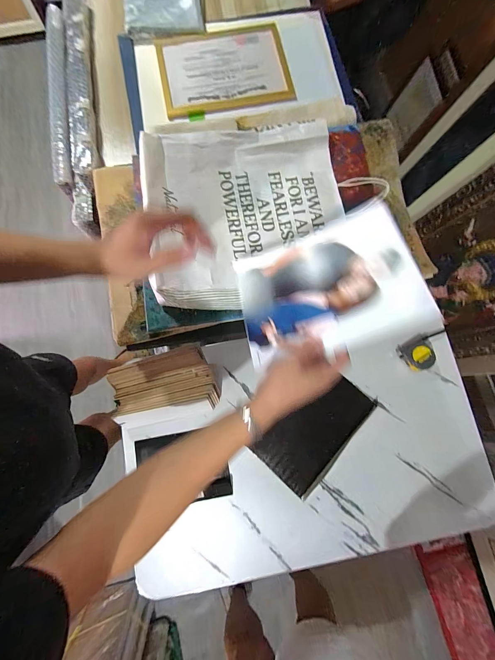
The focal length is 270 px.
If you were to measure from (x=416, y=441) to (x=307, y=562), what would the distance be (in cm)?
34.5

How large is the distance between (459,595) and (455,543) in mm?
199

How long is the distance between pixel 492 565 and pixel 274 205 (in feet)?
5.006

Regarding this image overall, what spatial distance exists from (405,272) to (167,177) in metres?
0.457

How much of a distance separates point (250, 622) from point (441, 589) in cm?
88.0

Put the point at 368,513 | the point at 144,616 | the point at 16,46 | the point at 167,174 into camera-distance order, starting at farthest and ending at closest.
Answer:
the point at 16,46
the point at 144,616
the point at 368,513
the point at 167,174

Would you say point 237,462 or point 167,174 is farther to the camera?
point 237,462

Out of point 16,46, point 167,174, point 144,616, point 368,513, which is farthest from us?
point 16,46

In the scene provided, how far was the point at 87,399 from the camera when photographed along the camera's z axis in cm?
97.3

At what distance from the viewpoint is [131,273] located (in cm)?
31.9

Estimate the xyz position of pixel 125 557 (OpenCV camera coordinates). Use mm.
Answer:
(-126, 235, 283)

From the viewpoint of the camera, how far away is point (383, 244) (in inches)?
15.40

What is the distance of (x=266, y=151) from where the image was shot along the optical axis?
580mm

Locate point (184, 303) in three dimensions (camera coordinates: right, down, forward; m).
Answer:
(-0.111, -0.048, 0.485)

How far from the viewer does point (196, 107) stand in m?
0.663

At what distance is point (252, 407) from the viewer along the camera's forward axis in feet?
1.149

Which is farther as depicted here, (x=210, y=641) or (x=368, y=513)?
(x=210, y=641)

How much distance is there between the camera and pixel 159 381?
581 mm

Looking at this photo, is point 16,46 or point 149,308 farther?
point 16,46

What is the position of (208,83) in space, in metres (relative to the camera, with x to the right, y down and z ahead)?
(-0.098, -0.614, 0.680)

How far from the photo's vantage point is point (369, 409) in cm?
62.8

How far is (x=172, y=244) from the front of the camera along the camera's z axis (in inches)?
11.80

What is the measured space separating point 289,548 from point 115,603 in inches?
37.77
